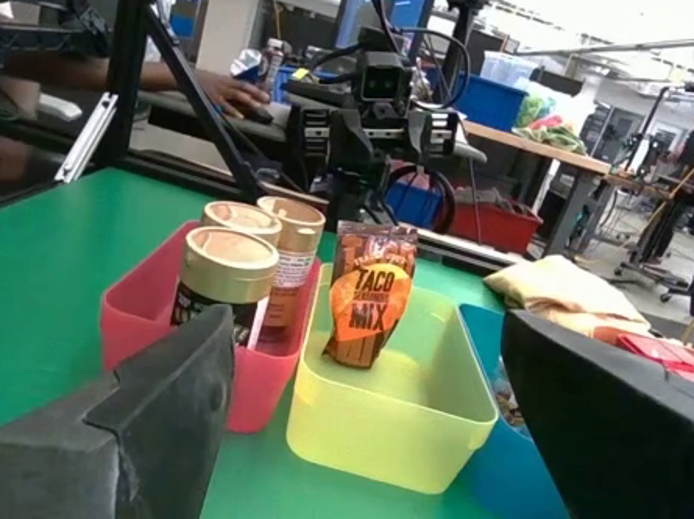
Input: I need to know whether the packet at (x=370, y=315) is less than 10 cm from the hand's fingertips. (yes/no)
Output: No
Input: distance left right from fingers to the jars at (x=230, y=276)? (Unit: centimeters) Use signs: + is right.
Output: -6.5
Input: Measured only along the gripper's pointing direction, how far away from the fingertips is the jars at (x=230, y=276)? (Unit: centimeters)
Output: 16.3
